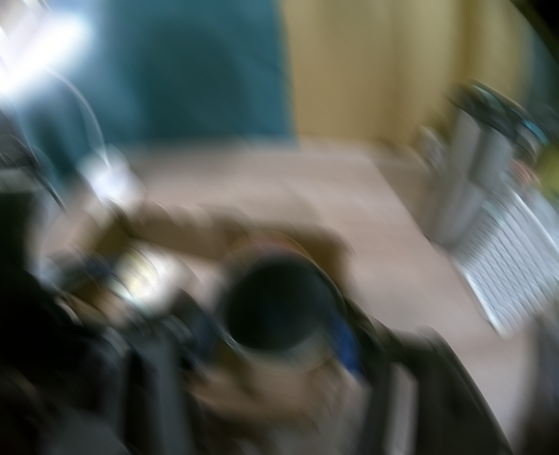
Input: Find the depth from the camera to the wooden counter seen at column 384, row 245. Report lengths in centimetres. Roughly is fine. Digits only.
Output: 21
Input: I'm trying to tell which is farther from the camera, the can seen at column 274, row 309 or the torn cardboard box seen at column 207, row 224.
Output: torn cardboard box
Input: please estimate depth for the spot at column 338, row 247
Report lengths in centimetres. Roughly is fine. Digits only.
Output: 14
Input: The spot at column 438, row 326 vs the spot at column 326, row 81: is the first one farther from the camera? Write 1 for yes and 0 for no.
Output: 0
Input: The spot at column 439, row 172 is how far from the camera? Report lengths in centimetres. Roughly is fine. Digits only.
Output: 17
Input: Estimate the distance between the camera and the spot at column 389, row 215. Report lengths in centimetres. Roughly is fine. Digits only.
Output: 24
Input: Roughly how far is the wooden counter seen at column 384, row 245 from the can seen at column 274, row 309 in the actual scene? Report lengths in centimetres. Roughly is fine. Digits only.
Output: 17
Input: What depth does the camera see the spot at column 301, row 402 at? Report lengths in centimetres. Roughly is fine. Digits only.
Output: 12
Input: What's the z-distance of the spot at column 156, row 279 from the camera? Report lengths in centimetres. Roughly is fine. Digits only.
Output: 13
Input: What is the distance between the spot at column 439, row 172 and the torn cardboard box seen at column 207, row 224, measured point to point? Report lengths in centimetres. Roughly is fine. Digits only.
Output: 23
